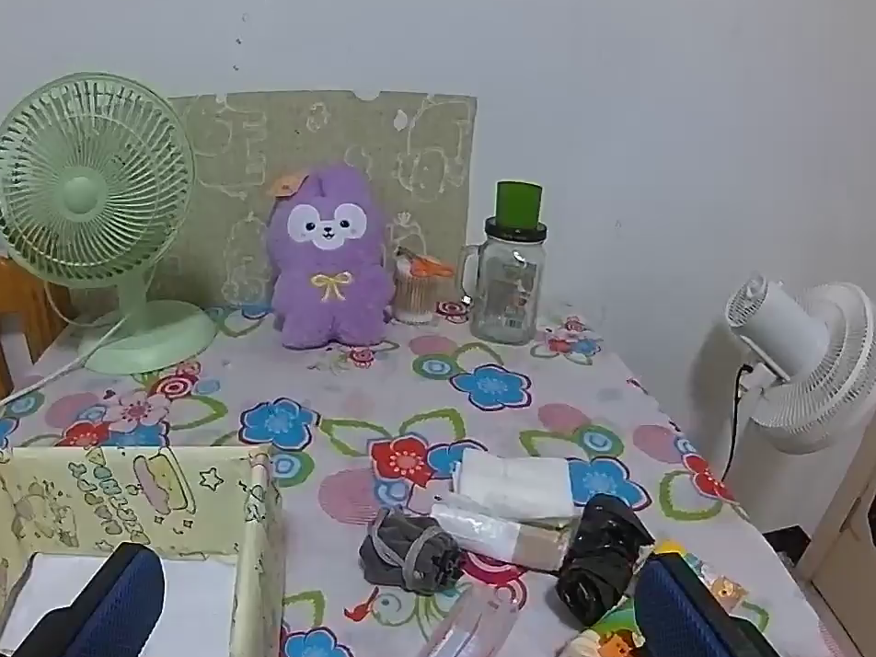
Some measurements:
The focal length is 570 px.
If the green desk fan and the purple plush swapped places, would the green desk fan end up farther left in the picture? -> No
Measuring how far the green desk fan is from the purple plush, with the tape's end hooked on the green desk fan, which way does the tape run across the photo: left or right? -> Right
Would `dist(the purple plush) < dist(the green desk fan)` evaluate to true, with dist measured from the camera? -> No
